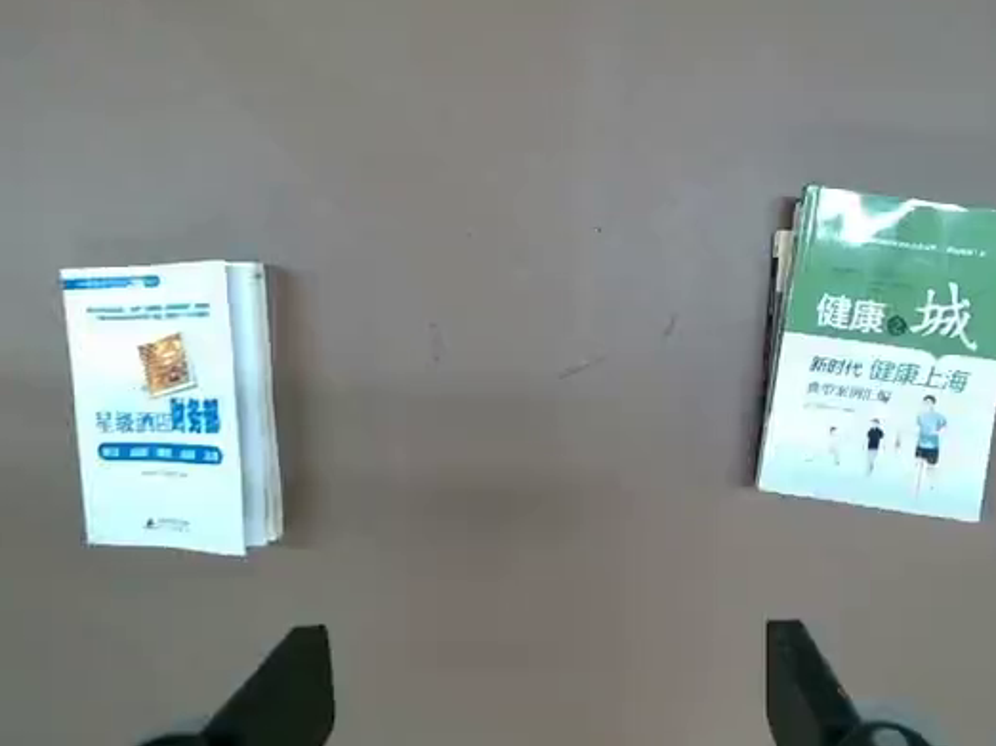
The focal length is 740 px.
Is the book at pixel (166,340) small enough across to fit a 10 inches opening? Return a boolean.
true
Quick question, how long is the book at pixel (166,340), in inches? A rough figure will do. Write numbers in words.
nine inches
